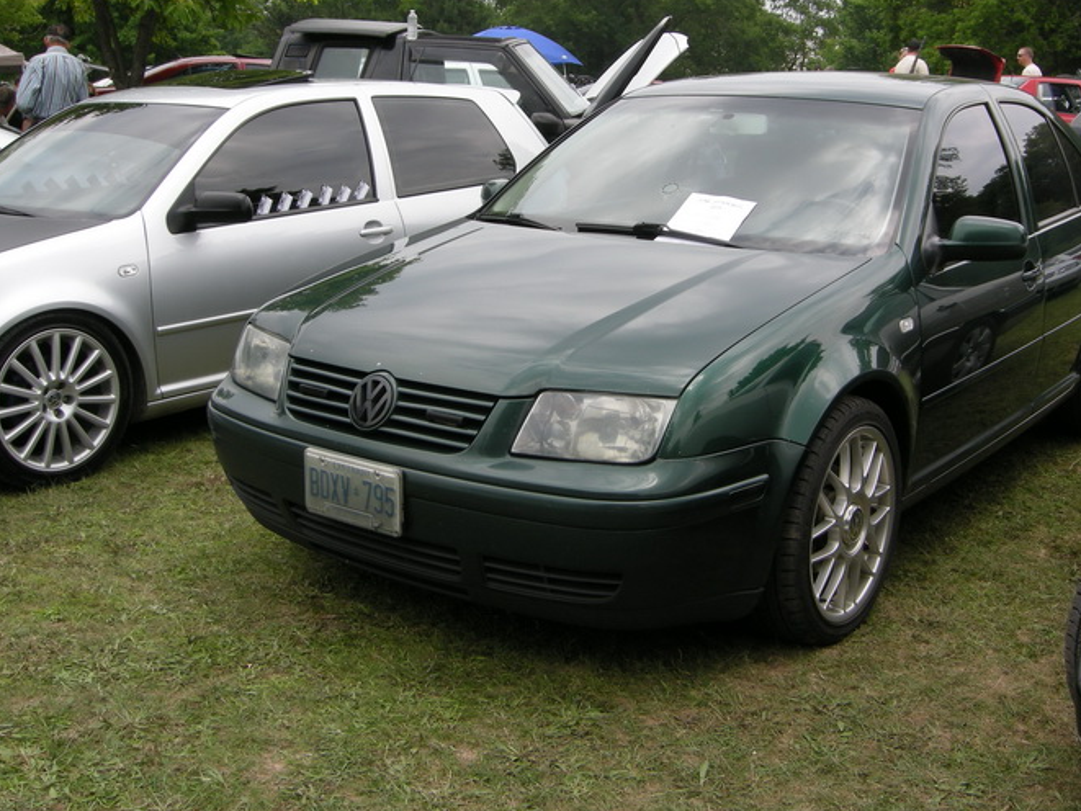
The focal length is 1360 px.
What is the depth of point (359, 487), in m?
3.067
